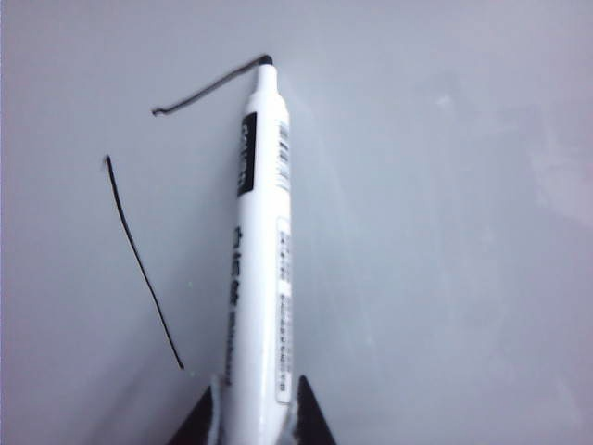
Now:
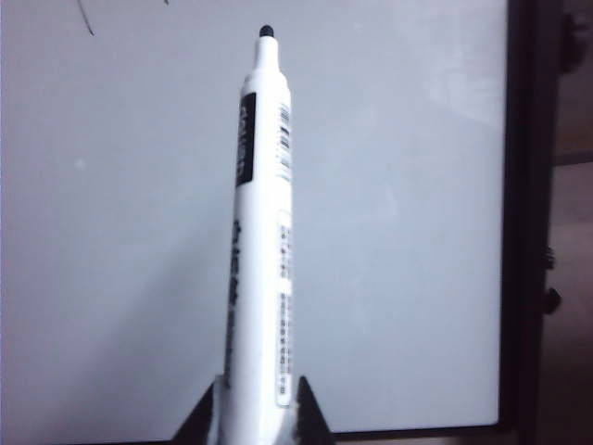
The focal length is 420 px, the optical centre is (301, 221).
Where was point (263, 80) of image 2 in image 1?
moved
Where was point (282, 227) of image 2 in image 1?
moved
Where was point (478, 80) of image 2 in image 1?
out of view
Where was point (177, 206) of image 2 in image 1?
out of view
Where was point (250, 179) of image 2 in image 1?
moved
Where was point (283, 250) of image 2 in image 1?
moved
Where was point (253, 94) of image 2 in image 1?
moved
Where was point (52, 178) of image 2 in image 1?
out of view
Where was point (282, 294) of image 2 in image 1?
on the gripper
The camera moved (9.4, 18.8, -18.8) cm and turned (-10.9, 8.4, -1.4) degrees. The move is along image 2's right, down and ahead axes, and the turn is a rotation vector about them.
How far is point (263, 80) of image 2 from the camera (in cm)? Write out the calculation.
Same point in image 1: it moved, so can't triangulate
Depth by eye ~ 11.4 cm
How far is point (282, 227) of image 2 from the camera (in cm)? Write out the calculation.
Same point in image 1: it moved, so can't triangulate
Depth by eye ~ 9.8 cm
